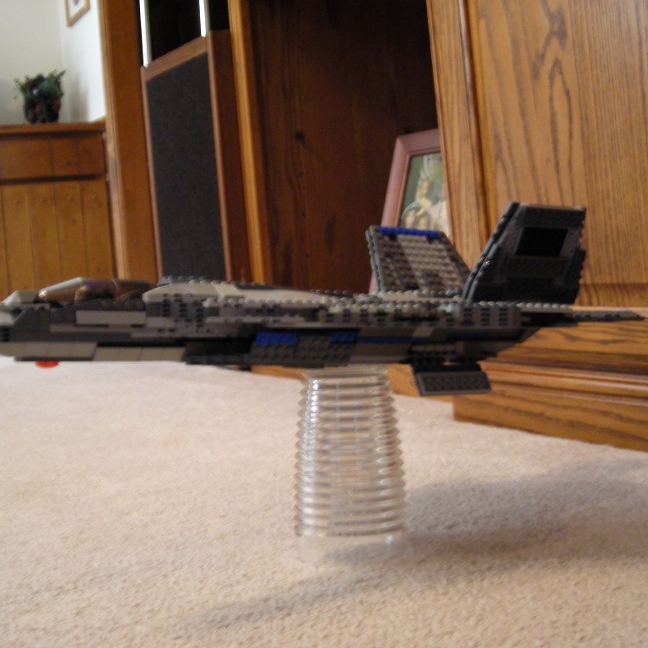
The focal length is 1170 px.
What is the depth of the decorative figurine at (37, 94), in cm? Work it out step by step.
Opposite edges: (40, 73), (40, 123)
Actual size ≈ 19.3 cm
Size in the image = 123 - 73 = 50 px
Distance = focal length × actual size / size in the image = 1170 × 19.3 / 50 = 451.6 cm
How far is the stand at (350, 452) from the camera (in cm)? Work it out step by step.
Opposite edges: (350, 367), (350, 564)
Actual size ≈ 14.0 cm
Size in the image = 564 - 367 = 197 px
Distance = focal length × actual size / size in the image = 1170 × 14.0 / 197 = 83.1 cm
